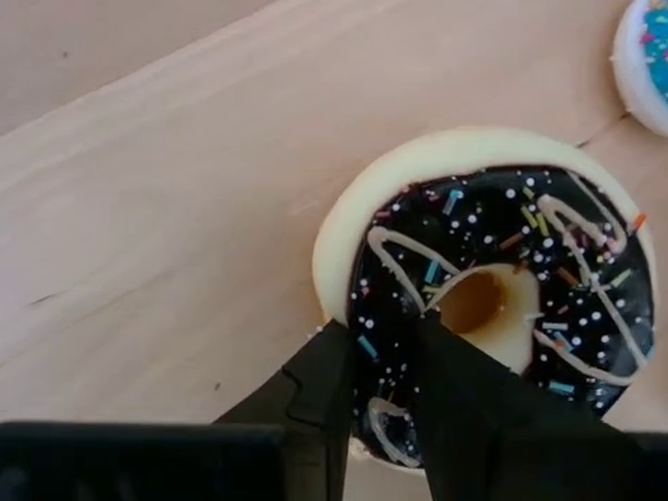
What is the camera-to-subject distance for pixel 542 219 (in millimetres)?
96

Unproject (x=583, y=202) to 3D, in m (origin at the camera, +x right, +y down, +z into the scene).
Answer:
(0.053, -0.010, 0.098)

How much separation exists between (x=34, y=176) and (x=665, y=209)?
177mm

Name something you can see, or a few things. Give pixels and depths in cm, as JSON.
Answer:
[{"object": "dark brown iced donut", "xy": [498, 265], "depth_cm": 9.9}]

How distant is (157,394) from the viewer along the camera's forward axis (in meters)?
0.109

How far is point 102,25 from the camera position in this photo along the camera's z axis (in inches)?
4.12

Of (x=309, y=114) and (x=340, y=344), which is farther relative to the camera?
(x=309, y=114)

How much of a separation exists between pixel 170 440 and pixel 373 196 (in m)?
0.072

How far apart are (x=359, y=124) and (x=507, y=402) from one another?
80 mm

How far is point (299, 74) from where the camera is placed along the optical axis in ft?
0.378

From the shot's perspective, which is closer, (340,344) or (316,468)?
(316,468)

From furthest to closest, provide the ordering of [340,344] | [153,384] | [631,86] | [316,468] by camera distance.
[631,86] > [153,384] > [340,344] > [316,468]

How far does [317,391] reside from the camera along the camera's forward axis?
0.066 metres

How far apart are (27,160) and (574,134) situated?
145 mm

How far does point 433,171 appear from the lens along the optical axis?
0.098 metres

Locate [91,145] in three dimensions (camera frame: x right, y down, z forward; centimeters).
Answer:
(-5.7, -2.5, 10.5)

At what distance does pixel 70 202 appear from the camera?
10.4 centimetres

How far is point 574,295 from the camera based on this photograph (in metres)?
0.098
